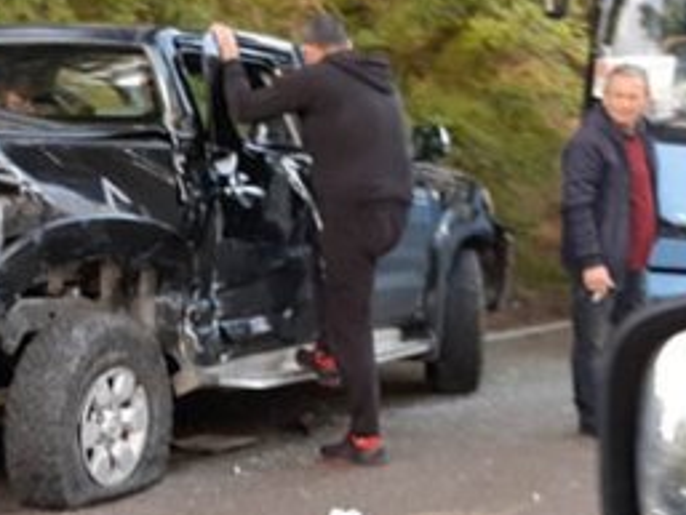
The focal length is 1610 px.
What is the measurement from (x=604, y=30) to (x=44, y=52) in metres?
4.96

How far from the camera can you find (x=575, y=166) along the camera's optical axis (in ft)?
26.2

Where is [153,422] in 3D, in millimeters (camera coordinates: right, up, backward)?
(-797, -695, -6765)

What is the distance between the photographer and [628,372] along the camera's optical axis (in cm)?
176

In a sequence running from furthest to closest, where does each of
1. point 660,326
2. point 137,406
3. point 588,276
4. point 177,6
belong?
point 177,6, point 588,276, point 137,406, point 660,326

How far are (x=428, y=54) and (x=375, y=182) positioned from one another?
9.55m

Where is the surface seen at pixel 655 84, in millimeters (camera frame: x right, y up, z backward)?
(2129, 1185, -10973)

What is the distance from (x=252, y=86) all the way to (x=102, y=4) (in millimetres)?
6380

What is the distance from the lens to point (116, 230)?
6581mm

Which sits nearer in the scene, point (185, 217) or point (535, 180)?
point (185, 217)

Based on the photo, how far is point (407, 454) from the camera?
7.66 metres

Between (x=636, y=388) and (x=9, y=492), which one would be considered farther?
(x=9, y=492)

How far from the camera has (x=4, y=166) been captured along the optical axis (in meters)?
6.15

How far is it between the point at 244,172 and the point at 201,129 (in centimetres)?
36

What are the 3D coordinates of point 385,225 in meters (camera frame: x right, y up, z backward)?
(0.19, 0.15, -7.23)

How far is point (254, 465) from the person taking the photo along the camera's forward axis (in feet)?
24.3

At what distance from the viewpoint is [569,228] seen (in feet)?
26.3

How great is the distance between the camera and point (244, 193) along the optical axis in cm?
747

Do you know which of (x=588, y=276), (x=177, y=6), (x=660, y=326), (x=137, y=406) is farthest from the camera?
(x=177, y=6)

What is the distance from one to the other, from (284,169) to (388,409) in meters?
1.81

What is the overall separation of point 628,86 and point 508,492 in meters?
2.30

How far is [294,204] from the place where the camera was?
7.91m

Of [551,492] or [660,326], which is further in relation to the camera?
[551,492]
